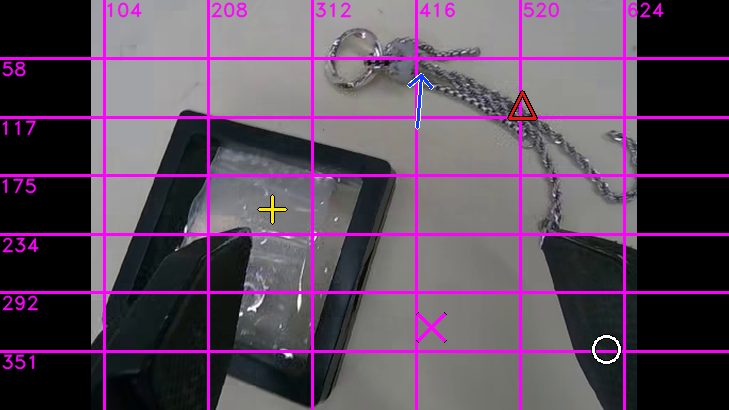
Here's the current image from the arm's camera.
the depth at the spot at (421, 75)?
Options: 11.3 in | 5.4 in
5.4 in
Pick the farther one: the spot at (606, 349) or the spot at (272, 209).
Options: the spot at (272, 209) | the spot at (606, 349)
the spot at (272, 209)
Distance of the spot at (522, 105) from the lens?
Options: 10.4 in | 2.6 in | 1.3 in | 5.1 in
5.1 in
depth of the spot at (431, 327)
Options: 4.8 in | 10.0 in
4.8 in
